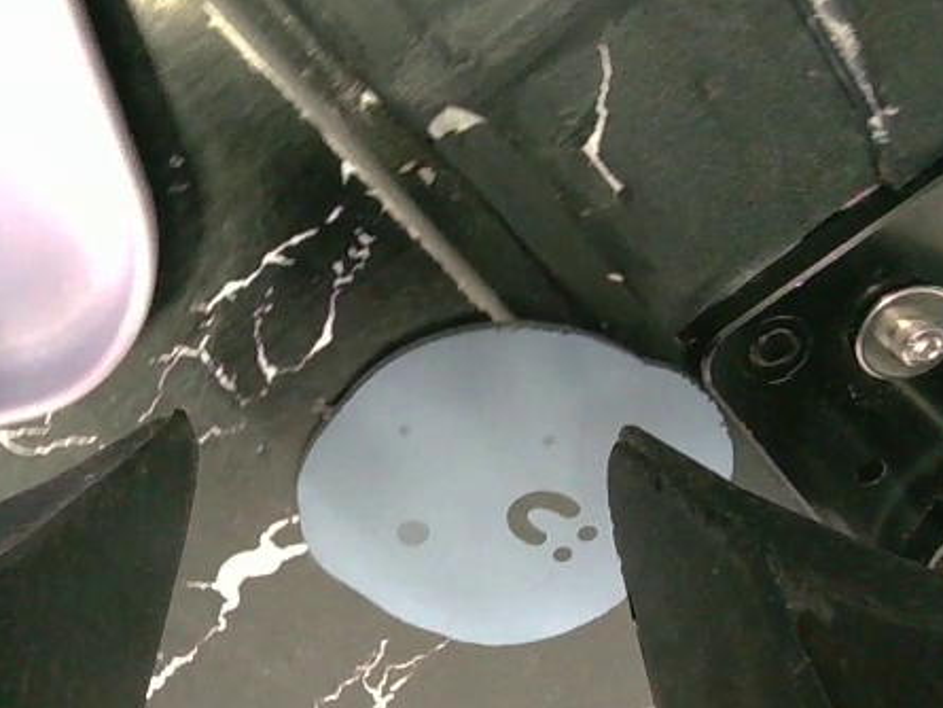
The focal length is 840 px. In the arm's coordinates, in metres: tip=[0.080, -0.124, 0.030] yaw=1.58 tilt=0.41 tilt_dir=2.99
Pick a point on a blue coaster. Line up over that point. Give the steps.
Blue coaster: at (509, 507)
Going straight down, the gripper lands at: (394, 404)
Error right in the picture ≈ 0.024 m
Error up in the picture ≈ -0.026 m
Picture right, in the arm's axes = (cos(yaw), sin(yaw)) = (cos(1.58), sin(1.58)) = (-0.009, 1.000)
Picture up, in the arm's axes = (-sin(yaw), cos(yaw)) = (-1.000, -0.009)
Move = error right × picture right + error up × picture up = 0.024 × (-0.009, 1.000) + (-0.026) × (-1.000, -0.009) = (0.026, 0.024) m
Goal = tip + move = (0.080, -0.124) + (0.026, 0.024) = (0.106, -0.100) m
Distance to move = √(0.026² + 0.024²) = 0.035 m
Lined up before the move (within 0.02 m)? 0.035 ≥ 0.02, so no
